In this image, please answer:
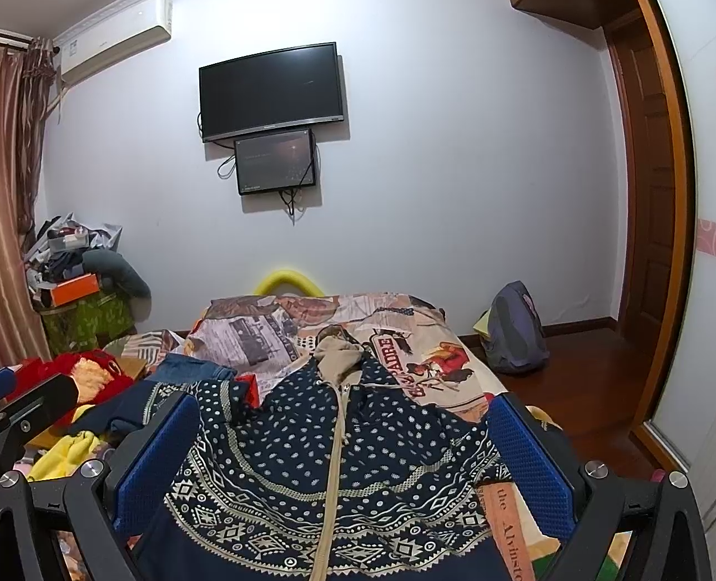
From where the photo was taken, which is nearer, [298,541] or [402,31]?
[298,541]

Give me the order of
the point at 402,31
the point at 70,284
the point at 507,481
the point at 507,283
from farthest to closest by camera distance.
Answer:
the point at 507,283 → the point at 402,31 → the point at 70,284 → the point at 507,481

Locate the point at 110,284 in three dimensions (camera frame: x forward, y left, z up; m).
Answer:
(1.541, 1.363, 0.046)

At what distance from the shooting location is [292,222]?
170.0cm

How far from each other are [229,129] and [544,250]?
1.818 metres

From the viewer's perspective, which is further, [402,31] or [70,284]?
[402,31]

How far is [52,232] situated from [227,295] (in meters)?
1.178

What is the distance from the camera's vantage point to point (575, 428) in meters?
1.119

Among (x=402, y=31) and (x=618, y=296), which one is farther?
(x=618, y=296)

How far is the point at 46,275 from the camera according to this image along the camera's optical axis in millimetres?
1343

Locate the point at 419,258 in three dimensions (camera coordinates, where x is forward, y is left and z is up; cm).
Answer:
(176.6, -32.3, 17.0)

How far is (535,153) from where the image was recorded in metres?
1.611

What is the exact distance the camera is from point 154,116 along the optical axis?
1.492 metres

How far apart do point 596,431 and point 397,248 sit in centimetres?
130.2

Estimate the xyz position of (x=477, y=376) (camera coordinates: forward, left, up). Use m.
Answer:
(0.740, -0.276, -0.195)

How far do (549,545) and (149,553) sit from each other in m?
0.458

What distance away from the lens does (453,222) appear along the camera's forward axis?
1.715 meters

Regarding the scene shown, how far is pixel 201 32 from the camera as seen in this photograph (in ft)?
4.467

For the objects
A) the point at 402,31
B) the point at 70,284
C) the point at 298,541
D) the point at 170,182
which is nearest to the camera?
the point at 298,541

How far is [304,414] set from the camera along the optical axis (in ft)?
1.892

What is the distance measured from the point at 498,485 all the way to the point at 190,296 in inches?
72.15

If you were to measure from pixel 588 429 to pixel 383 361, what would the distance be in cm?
102.3

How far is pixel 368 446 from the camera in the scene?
50.7cm
